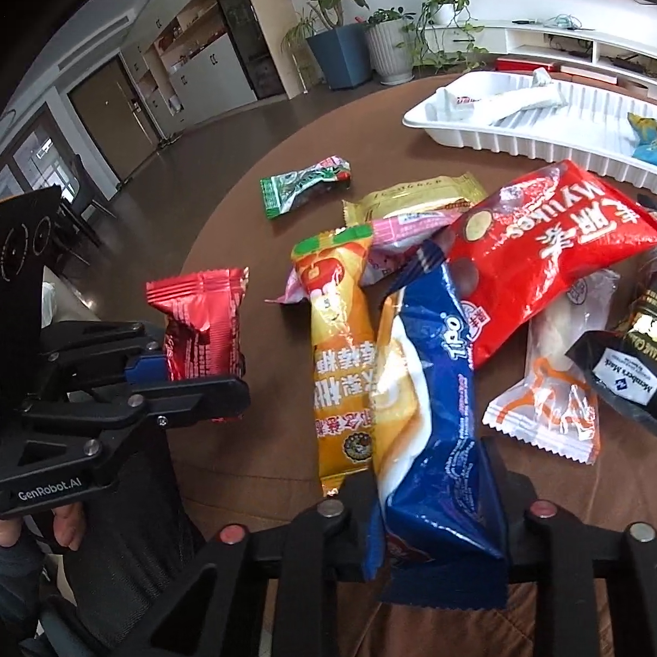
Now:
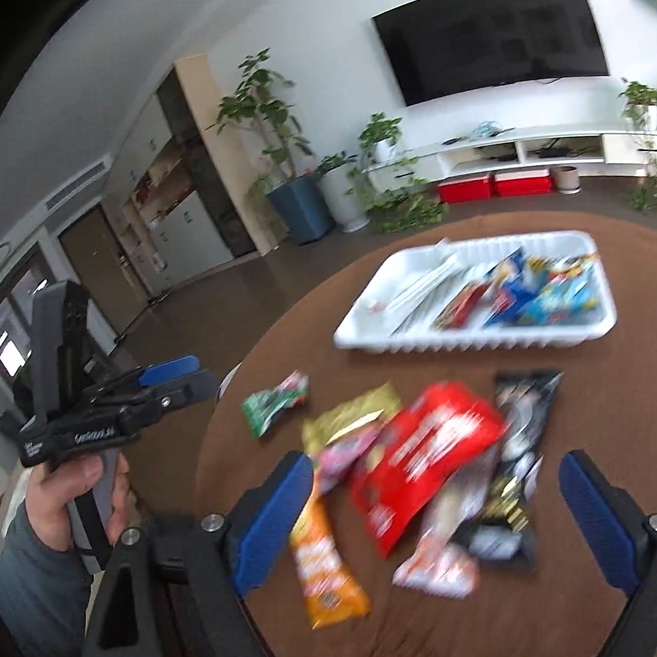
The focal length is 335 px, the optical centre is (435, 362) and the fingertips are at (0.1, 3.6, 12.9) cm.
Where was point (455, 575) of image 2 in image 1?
[574, 424]
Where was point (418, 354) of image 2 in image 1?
[509, 156]
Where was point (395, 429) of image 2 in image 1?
[514, 193]
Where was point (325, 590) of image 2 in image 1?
[358, 429]
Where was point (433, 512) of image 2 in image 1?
[544, 328]
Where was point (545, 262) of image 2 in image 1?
[656, 121]
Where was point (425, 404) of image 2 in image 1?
[561, 175]
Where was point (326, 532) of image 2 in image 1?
[367, 337]
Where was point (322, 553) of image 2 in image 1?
[358, 367]
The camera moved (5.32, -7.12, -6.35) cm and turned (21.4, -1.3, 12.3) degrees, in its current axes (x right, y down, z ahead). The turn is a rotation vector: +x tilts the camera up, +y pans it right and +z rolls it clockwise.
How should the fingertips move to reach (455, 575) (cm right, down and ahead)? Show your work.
Same point in image 1: (574, 424)
Lens distortion: noticeable, but triangulation still works here
With the camera's turn undone = (574, 424) rotated by (-21.4, 1.3, -12.3) degrees = (629, 531)
Shift in x = 629 - 455 = 174 px
Pixels from centre = 629 - 435 = 194 px
Depth = (focal length · move right - pixels from centre · move ahead) / shift = (335 · 5.32 - 194 · (-6.35)) / 174 = (1782.2 - (-1231.9)) / 174 = 3014.1 / 174 = 17.3 cm
Right of the camera ≈ 1.2 cm
Down from the camera ≈ 12.9 cm
Offset = (right, down, depth) - fingertips = (1.2, 12.9, 17.3) - (0.1, 3.6, 12.9) = (1.1, 9.3, 4.4) cm
Would closing now pinch that exact spot? no
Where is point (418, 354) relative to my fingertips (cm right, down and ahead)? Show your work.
Same point in image 1: (509, 156)
Lens distortion: too large to triangulate
Estimated depth ≈ 33.6 cm
Right of the camera = (x - centre x) · depth / focal length = (418 - 435) · 33.6 / 335 = -1.7 cm
Down from the camera = (y - centre y) · depth / focal length = (354 - 362) · 33.6 / 335 = -0.8 cm
Offset = (right, down, depth) - fingertips = (-1.7, -0.8, 33.6) - (0.1, 3.6, 12.9) = (-1.8, -4.4, 20.7) cm
Would closing now pinch that exact spot? no
